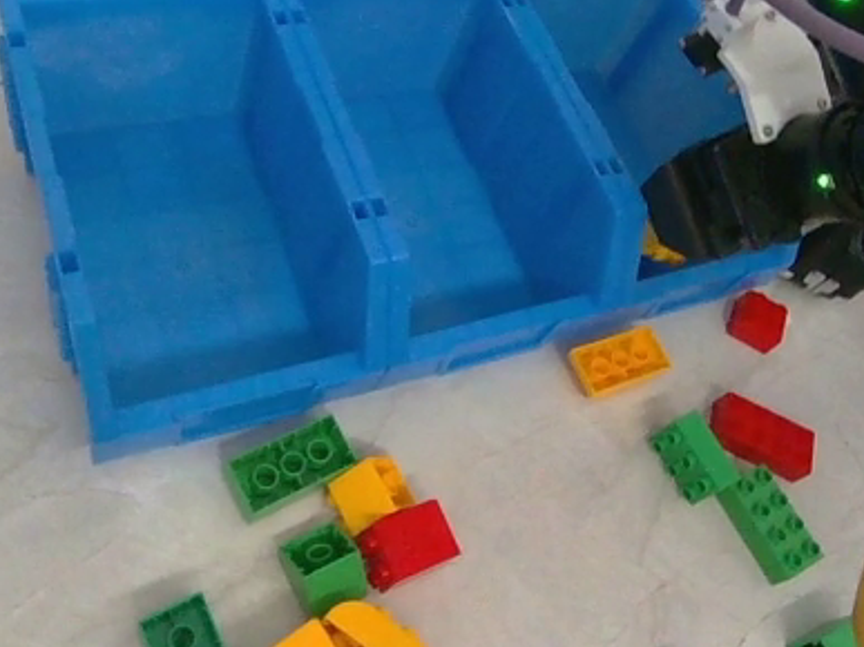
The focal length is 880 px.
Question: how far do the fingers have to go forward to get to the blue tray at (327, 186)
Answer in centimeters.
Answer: Approx. 37.0 cm.

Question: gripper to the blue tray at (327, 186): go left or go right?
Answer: Easy: left.

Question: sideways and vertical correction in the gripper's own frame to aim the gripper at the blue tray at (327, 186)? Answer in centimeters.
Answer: Go 4.3 cm to the left and 9.9 cm down.

